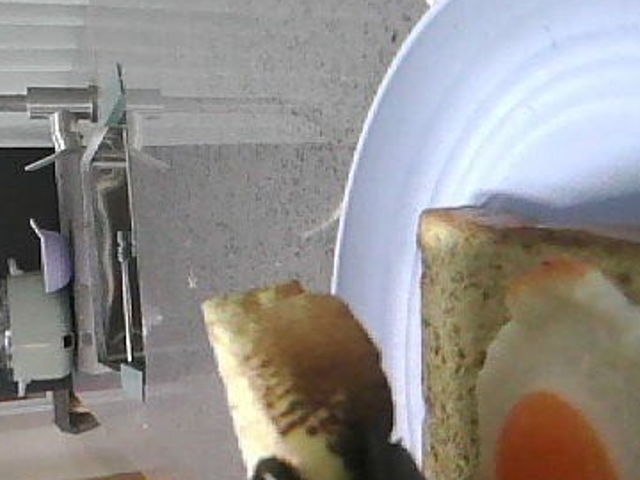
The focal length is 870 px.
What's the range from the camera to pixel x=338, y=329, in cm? Depth: 12.5 centimetres.
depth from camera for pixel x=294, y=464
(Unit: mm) Close to 107 millimetres.
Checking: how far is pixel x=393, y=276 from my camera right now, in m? 0.276 metres.
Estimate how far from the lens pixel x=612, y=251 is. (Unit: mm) Around 165 millimetres.
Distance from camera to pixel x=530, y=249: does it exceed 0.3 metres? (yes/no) no
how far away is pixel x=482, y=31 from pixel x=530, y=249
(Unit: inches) Approximately 2.3 inches.
